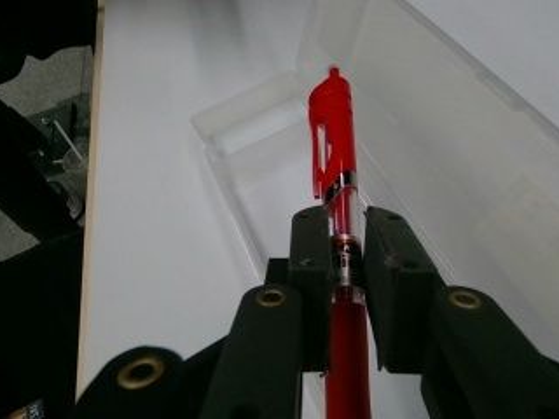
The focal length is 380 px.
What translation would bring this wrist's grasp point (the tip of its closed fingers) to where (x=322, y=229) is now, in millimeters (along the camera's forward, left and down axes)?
(-26, 7, -2)

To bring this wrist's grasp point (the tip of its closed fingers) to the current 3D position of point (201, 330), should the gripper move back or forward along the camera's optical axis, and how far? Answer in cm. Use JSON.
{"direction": "forward", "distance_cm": 7.7}

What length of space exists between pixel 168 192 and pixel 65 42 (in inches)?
55.90

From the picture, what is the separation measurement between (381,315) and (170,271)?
0.512 feet

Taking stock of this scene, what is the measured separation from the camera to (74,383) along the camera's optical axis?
0.28 meters

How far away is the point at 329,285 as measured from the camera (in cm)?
7.2

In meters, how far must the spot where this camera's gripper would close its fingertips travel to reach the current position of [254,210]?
0.11

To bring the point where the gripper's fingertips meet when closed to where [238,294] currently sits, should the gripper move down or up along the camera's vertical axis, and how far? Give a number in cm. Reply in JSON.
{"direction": "down", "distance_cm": 3.6}

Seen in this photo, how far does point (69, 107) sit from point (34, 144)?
0.612 ft

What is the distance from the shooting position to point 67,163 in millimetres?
1306

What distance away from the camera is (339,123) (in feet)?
0.37

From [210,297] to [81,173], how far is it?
48.92 inches

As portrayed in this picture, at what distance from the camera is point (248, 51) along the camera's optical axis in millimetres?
286

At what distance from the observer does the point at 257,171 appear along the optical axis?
227 millimetres

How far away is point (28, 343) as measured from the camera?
29.5 centimetres

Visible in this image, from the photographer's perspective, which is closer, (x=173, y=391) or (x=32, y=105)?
(x=173, y=391)

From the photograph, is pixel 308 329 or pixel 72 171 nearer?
pixel 308 329

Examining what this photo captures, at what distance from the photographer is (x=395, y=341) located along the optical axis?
0.07 m

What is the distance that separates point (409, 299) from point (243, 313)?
30mm

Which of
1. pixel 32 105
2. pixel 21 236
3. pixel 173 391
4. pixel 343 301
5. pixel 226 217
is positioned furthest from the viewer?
pixel 32 105

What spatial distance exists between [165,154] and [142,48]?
0.404 feet

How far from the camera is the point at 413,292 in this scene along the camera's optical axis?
0.219ft

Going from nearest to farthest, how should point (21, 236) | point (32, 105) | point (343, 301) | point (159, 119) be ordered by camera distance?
point (343, 301) → point (159, 119) → point (21, 236) → point (32, 105)

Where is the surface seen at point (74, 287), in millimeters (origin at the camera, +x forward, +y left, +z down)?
(321, 166, 63)

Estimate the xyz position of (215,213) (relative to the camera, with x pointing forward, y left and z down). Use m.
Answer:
(0.220, 0.036, 0.003)

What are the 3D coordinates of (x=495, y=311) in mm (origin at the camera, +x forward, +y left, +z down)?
(60, -36, 17)

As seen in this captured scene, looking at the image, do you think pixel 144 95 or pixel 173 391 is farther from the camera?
pixel 144 95
